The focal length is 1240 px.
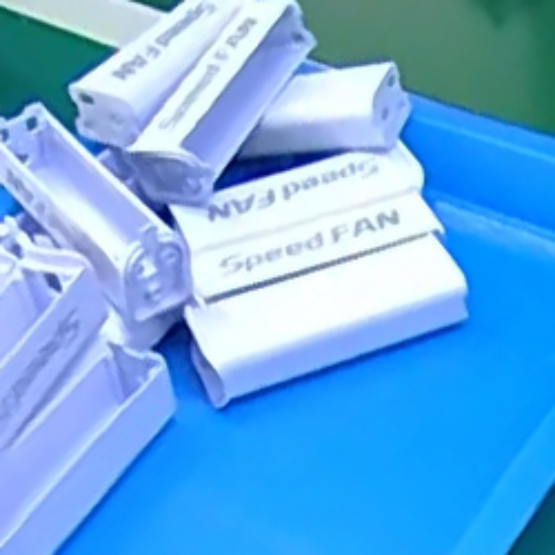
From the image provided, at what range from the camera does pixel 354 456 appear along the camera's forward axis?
44.9cm

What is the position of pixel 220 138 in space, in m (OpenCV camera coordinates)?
(-0.023, -0.057, 0.513)

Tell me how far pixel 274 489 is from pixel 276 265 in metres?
0.086

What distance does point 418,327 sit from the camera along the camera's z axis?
46.4 cm

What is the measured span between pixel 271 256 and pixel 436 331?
6.9 cm

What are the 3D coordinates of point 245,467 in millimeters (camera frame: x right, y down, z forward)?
(-11, 68, 443)

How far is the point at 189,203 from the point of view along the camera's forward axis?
0.500 m

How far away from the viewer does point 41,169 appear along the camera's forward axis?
0.510 metres

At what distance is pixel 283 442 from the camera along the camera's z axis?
0.449m

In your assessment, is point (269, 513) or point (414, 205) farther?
point (414, 205)

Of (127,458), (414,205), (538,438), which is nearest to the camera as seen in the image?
(538,438)

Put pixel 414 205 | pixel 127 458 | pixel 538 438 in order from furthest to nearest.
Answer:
pixel 414 205 → pixel 127 458 → pixel 538 438

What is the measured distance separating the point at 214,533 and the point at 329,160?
170 mm

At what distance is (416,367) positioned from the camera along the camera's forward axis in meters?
0.461

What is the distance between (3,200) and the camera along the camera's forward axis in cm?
51.4

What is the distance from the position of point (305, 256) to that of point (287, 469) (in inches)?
3.29

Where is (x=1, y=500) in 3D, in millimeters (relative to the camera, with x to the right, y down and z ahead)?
(-88, 71, 398)

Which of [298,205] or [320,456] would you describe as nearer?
[320,456]

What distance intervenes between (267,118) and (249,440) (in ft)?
0.498

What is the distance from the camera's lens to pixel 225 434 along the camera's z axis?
0.447 metres

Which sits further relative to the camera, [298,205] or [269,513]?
[298,205]

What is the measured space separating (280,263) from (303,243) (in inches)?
0.54

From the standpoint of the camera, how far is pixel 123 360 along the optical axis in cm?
44.1
